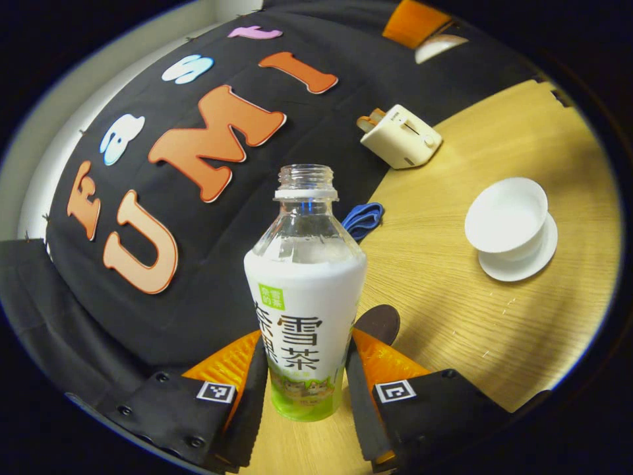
### Along the camera's viewing axis, how much farther is point (364, 225) than the worktop at (462, 310) (centimeters)? Reply in plain English.
About 31.7 cm further away.

### Judging from the image, how far is point (291, 253) from the worktop at (462, 310) (centimeters)? Reply in plain English.
Just about 18.7 cm.

### Which has the lower depth value, point (291, 253) or point (323, 158)? Reply in plain English.
Should be point (291, 253).

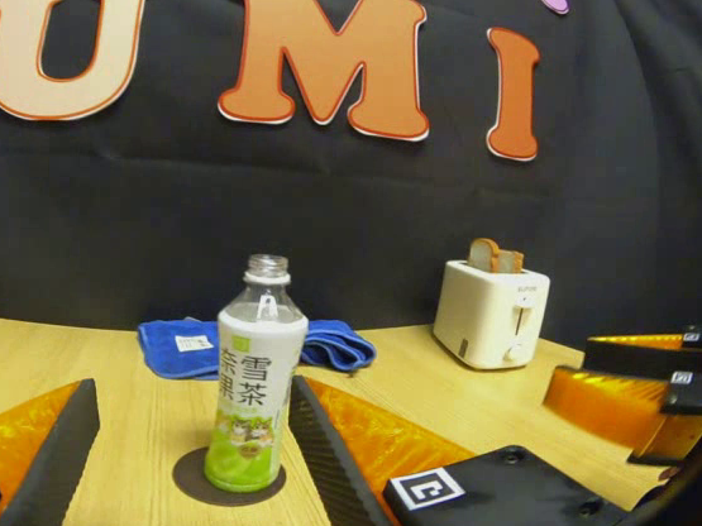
### Along the camera's viewing axis, how much farther is point (469, 110) than point (80, 250) (centimeters)? Reply in plain English.
About 21.0 cm further away.

### Judging from the image, how far is the dark round coaster at (191, 483) from point (80, 250) (centimeters)? Reply in plain English.
Just about 41.9 cm.

### Which has the lower depth value, point (352, 496) or the dark round coaster at (191, 483)? Reply in plain English.
Should be point (352, 496).

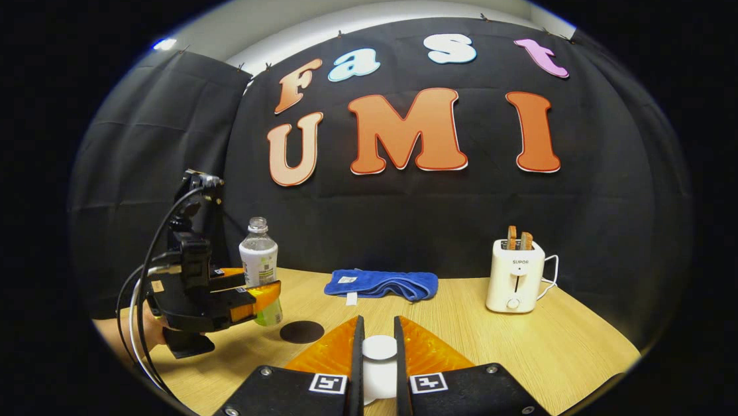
### Along the camera's viewing axis, how much farther is point (522, 93) than the dark round coaster at (301, 331) (centimeters)? Reply in plain English.
About 7.9 cm further away.

### Judging from the image, how far is the dark round coaster at (301, 331) from the white round teacup lid at (379, 349) (centimeters)? Reply in plain English.
Just about 34.5 cm.

### Which has the lower depth value, point (373, 85) or the white round teacup lid at (379, 349)? Reply in plain English.
Should be the white round teacup lid at (379, 349).

